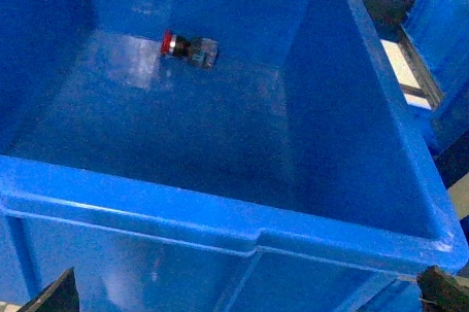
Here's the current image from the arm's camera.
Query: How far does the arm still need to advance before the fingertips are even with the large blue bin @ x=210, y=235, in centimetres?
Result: approx. 8.8 cm
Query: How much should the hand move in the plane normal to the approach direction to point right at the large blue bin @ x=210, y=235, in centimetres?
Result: 0.9 cm left, then 4.3 cm down
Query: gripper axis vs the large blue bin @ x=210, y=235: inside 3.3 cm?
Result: no
